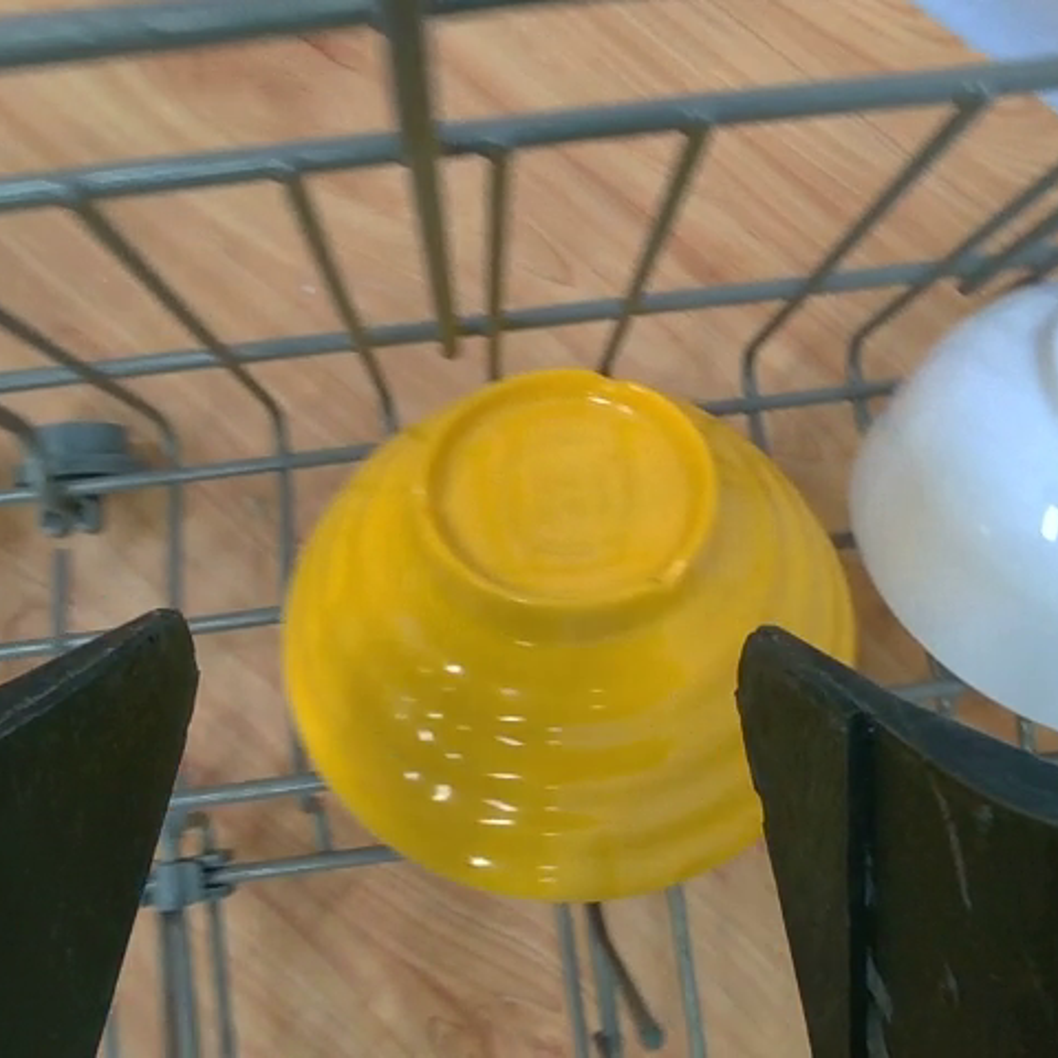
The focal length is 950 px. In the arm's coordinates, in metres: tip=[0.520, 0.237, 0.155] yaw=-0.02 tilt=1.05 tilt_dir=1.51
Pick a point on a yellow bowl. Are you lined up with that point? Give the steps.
Yellow bowl: pixel (558, 549)
Where the gripper would land, going straight down: (460, 644)
Error right in the image: about 0.017 m
Error up in the image: about 0.016 m
Image right, in the arm's axes = (cos(yaw), sin(yaw)) = (cos(-0.02), sin(-0.02)) = (1.000, -0.020)
Image up, in the arm's axes = (-sin(yaw), cos(yaw)) = (0.020, 1.000)
Move = error right * image right + error up * image up = 0.017 * (1.000, -0.020) + 0.016 * (0.020, 1.000) = (0.017, 0.016) m
New position = tip + move = (0.520, 0.237) + (0.017, 0.016) = (0.537, 0.253) m
Distance to move = sqrt(0.017^2 + 0.016^2) = 0.023 m
Lined up (within 0.02 m)? 0.023 >= 0.02, so no
